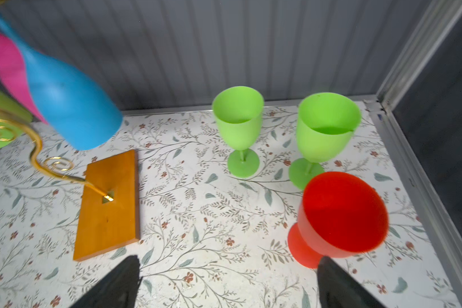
Prompt: Please find the distance between the red goblet and the gripper's fingertips.
Response: 22.3 centimeters

